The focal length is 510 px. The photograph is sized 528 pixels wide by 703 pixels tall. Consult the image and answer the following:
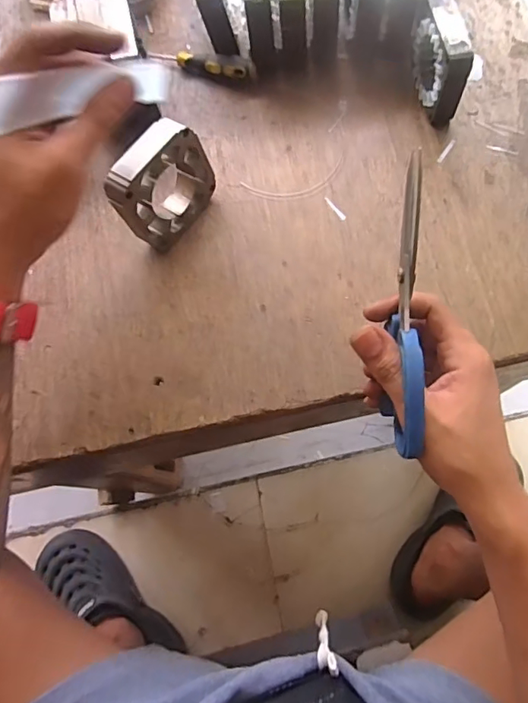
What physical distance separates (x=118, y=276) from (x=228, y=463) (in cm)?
65.5

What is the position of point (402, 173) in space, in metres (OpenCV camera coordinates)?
(0.123, -0.159, 0.428)

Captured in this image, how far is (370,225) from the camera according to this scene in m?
0.416

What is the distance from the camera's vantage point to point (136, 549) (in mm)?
843

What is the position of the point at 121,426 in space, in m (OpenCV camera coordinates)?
(-0.102, 0.053, 0.392)

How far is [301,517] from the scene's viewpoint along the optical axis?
0.832m

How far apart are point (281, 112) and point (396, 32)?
12.8 cm

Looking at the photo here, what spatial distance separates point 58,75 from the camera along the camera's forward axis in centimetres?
27.6

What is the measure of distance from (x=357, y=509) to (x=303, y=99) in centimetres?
61.2

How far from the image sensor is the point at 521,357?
1.244ft

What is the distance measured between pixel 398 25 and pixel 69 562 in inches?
31.82

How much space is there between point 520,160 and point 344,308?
21.7 centimetres

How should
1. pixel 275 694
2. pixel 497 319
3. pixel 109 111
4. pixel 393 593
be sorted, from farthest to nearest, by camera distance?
pixel 393 593 → pixel 275 694 → pixel 497 319 → pixel 109 111

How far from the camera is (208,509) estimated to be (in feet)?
2.777

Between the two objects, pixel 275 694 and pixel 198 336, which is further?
pixel 275 694

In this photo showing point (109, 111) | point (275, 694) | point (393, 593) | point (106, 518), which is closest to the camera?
point (109, 111)

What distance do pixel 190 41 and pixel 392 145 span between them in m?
0.230

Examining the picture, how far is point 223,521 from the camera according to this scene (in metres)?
0.839

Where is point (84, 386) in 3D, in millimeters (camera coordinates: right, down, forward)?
(-134, 24, 405)

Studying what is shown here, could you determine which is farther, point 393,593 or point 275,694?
point 393,593

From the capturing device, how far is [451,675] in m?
0.418

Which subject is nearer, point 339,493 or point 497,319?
point 497,319

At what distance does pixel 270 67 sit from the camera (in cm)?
46.9
